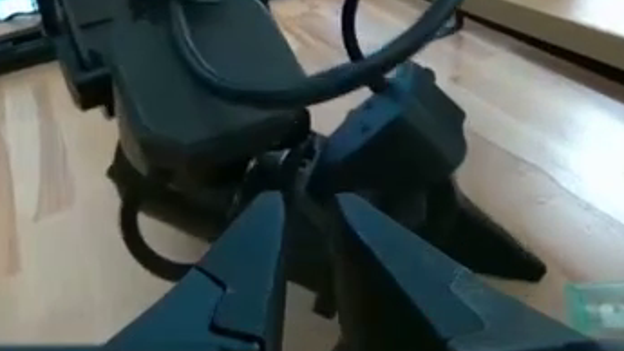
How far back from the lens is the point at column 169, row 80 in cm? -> 18.3
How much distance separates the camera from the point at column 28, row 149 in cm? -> 46.7
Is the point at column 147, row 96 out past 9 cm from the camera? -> yes
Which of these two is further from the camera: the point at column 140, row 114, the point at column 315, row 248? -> point at column 315, row 248
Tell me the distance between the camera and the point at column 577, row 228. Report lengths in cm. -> 34.4
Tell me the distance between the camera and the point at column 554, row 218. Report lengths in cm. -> 35.3
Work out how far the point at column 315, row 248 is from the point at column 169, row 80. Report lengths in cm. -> 10.1
